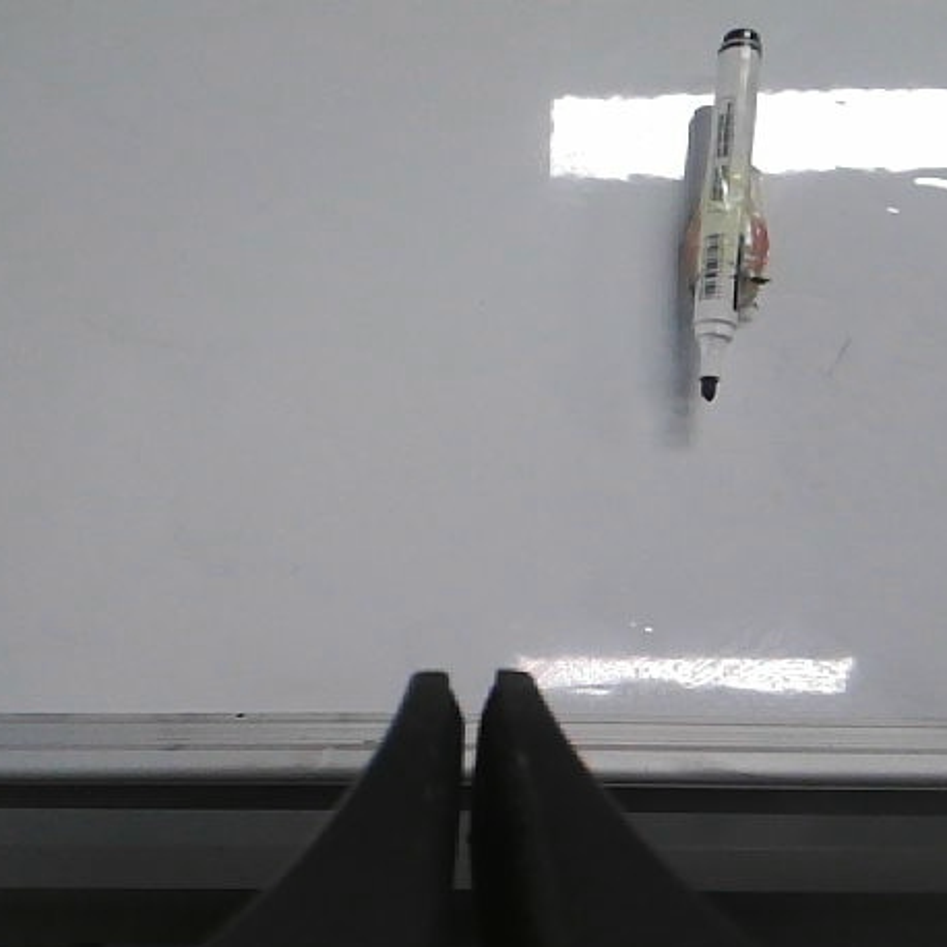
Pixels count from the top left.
Prompt: Are my finger tips less than 20 centimeters off from the marker at (726, 187)? Answer yes or no.
Response: no

